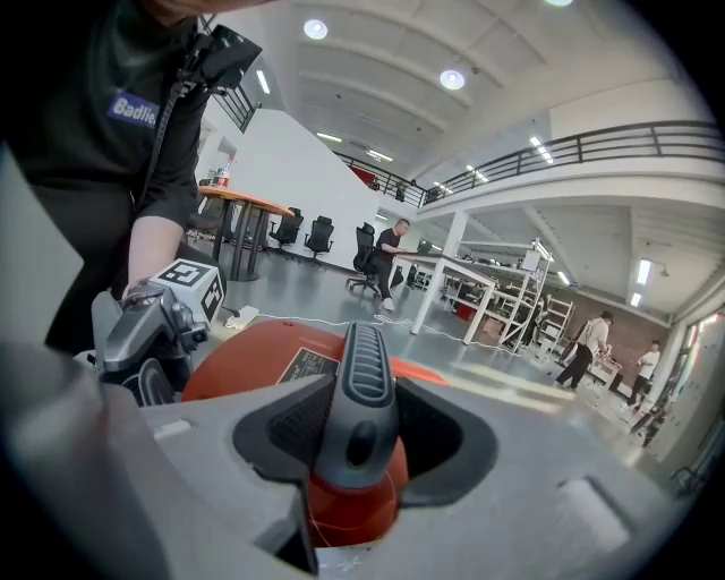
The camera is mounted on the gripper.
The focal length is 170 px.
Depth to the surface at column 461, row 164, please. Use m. I'd say 4.88 meters.
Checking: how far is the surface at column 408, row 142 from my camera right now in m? Estimated at 5.19 meters.
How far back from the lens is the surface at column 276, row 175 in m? It's roughly 3.16 meters from the lens.
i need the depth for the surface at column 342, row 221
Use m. Maybe 3.90 meters.
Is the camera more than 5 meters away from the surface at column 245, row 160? no
